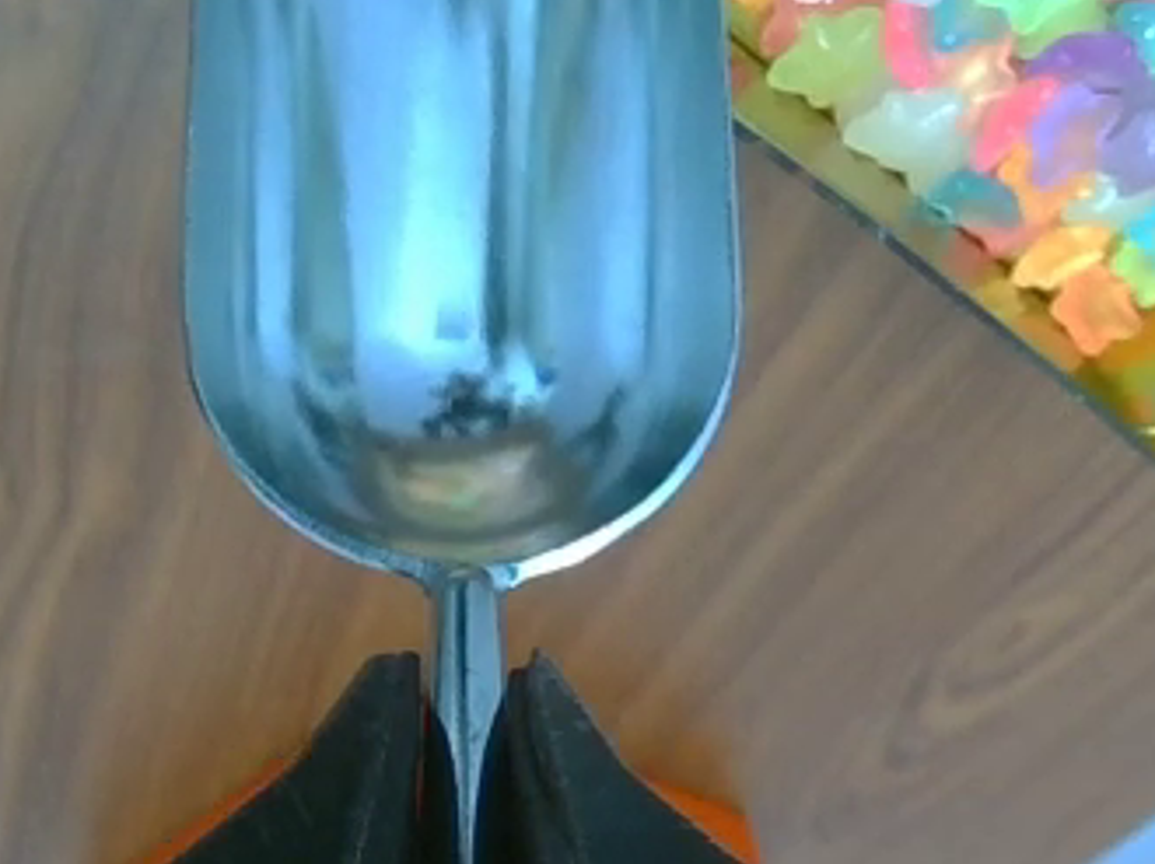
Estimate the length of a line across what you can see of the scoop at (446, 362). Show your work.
True span ≈ 5.2 cm
Edge pixels: (190, 362), (733, 362)
Span in pixels = 733 − 190 = 543 px
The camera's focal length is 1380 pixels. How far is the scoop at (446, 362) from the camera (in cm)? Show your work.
Distance = focal length × true span ÷ span in pixels = 1380 × 5.2 ÷ 543 = 13.2 cm
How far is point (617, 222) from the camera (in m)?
0.125
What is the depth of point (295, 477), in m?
0.128
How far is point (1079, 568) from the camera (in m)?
0.408
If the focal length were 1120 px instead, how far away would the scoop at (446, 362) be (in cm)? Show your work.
Distance = focal length × true span ÷ span in pixels = 1120 × 5.2 ÷ 543 = 10.7 cm
